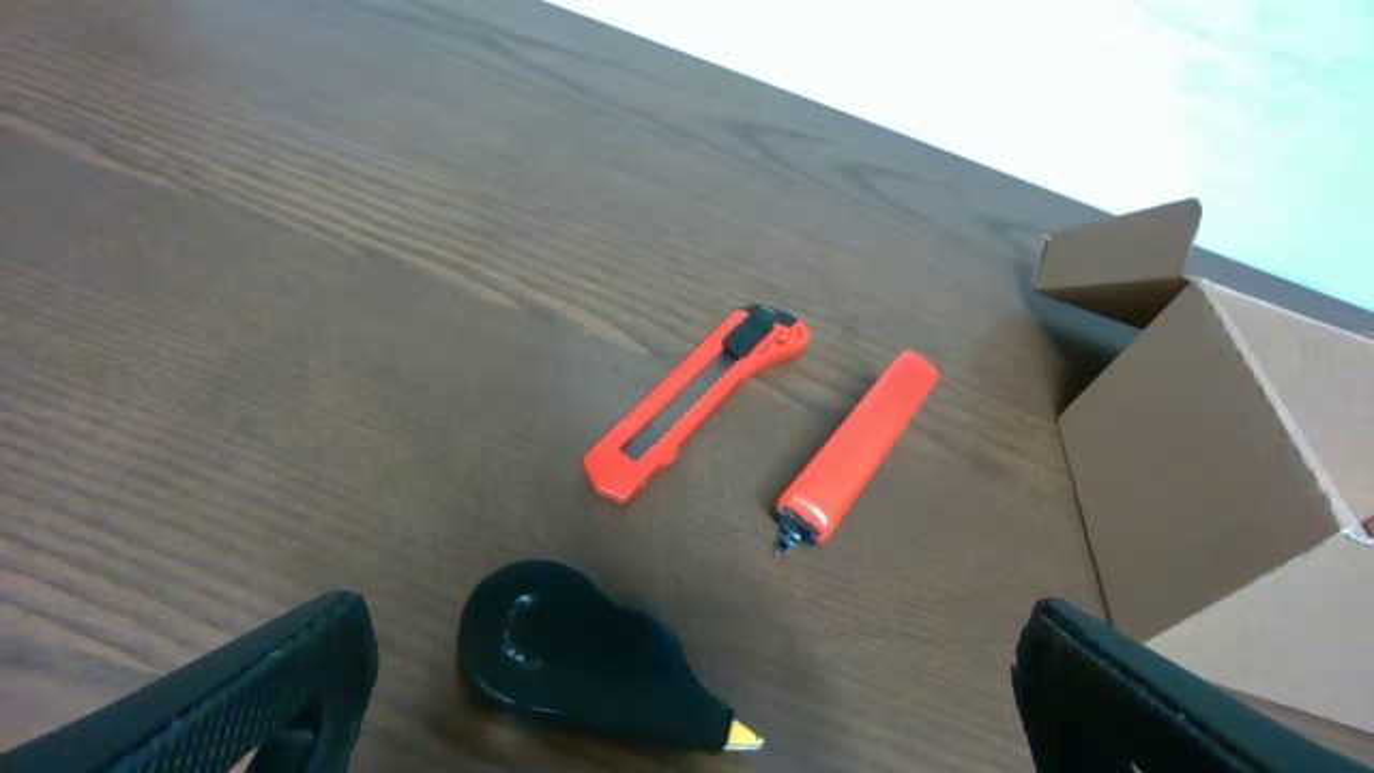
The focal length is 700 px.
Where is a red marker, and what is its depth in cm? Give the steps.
Location: (819, 497)
Edges: (829, 438), (872, 474)
Size in the image = sqrt((872 - 829)^2 + (474 - 438)^2) = 56 px
Physical size: about 2.1 cm
Distance = focal length * physical size / size in the image = 700 * 2.1 / 56 = 26.2 cm
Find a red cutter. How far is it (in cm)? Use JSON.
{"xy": [761, 336], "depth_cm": 32.6}
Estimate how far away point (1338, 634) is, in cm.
24.7
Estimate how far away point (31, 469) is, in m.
0.214
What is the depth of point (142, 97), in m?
0.344
